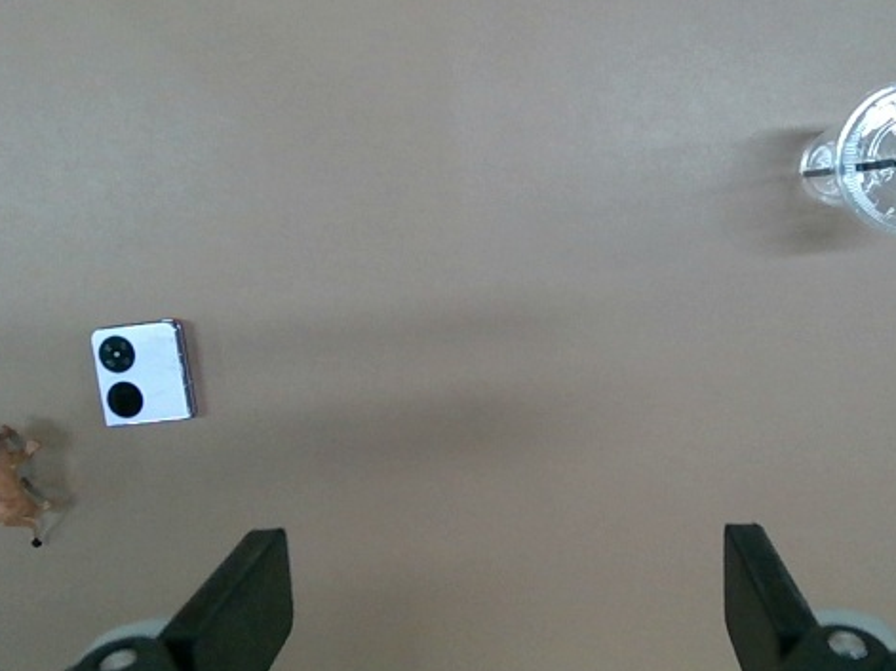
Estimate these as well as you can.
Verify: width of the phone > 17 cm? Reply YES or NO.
NO.
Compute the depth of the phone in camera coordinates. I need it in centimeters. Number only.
62.5
